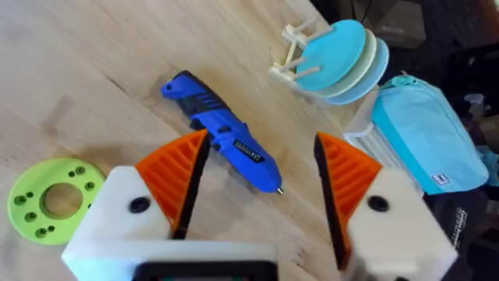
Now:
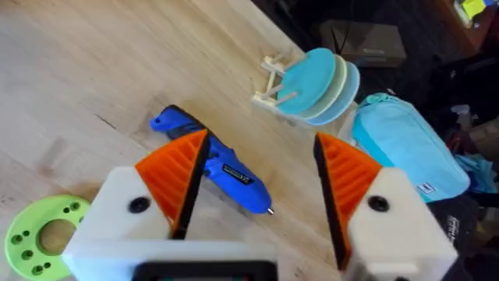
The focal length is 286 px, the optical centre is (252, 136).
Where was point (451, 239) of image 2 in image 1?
[457, 232]
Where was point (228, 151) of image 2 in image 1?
[240, 125]
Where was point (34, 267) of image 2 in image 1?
[38, 229]
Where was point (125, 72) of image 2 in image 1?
[137, 30]
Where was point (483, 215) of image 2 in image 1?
[485, 208]
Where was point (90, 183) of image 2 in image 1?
[96, 146]
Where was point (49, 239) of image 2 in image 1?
[54, 201]
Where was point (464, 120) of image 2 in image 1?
[476, 110]
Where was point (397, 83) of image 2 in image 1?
[412, 66]
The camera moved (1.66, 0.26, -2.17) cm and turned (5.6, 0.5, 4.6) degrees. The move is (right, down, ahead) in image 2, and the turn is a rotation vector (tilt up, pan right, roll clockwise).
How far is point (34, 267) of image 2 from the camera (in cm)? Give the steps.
Match in image 1: (38, 229)
Lens distortion: small
Without the rotation = (38, 229) rotated by (-5.6, -0.5, -4.6) degrees = (35, 280)
Parallax in y = 280 - 267 = 13 px
Pixels from centre = 280 - 136 = 144 px
Depth = (focal length · move down - pixels from centre · move ahead) / parallax = (286 · 0.26 - 144 · (-2.17)) / 13 = (74.36 - (-312.48)) / 13 = 386.84 / 13 = 29.8 cm
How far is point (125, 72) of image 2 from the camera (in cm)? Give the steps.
Match in image 1: (137, 30)
Lens distortion: small
Without the rotation = (137, 30) rotated by (-5.6, -0.5, -4.6) degrees = (131, 70)
Parallax in x = 131 - 125 = 6 px, too small to triangulate
Depth ≈ 38.8 cm
